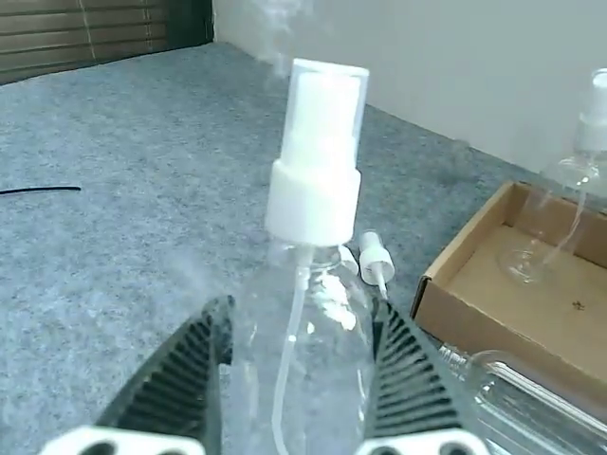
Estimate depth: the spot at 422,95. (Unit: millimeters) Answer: 487 mm
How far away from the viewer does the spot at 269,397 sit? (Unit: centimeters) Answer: 11.1 cm
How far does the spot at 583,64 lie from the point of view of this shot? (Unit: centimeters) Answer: 36.8 cm
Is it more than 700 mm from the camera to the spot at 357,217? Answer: no
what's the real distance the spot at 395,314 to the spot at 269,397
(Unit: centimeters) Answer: 4.0 cm
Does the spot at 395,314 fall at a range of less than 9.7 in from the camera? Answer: yes
